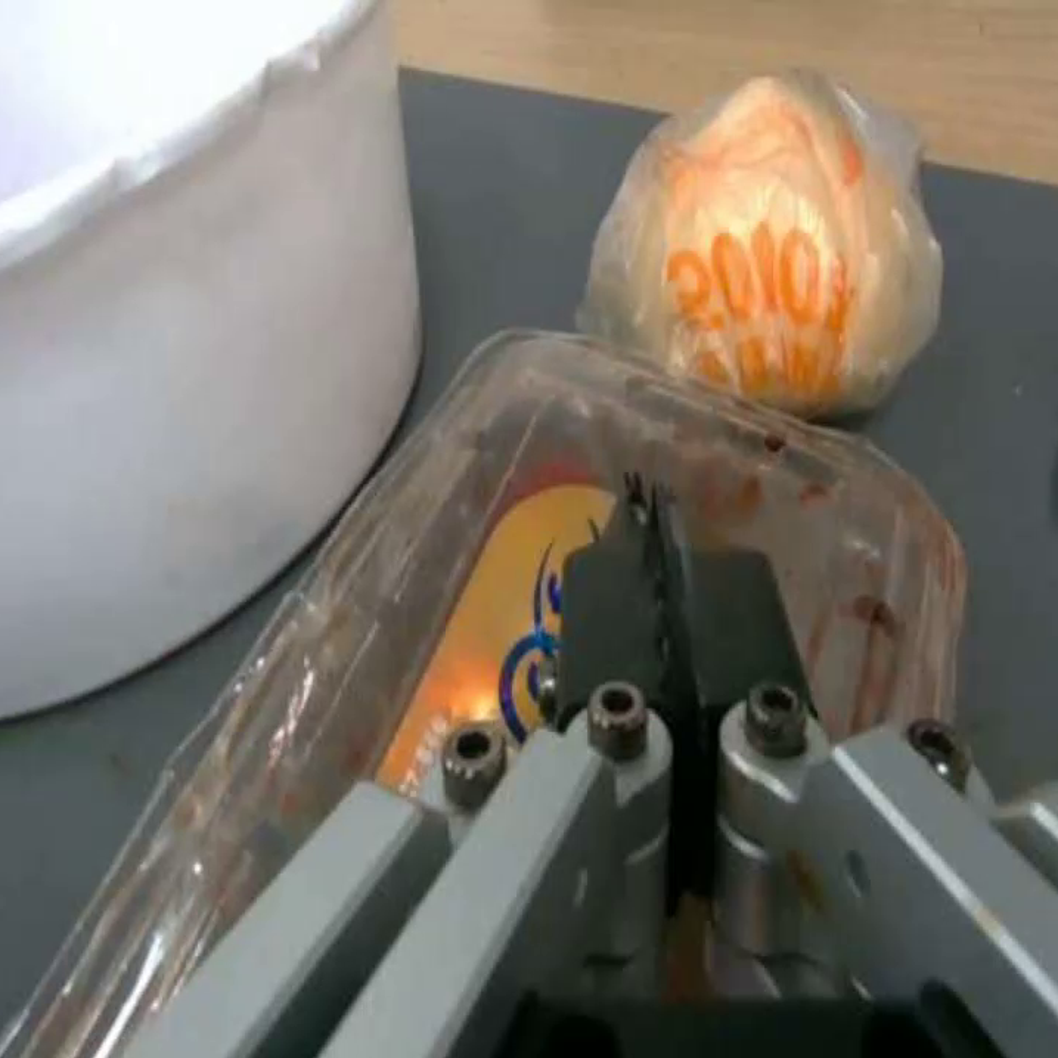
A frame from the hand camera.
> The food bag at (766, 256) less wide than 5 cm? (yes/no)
no
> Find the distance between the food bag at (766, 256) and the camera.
Depth: 0.163 m.
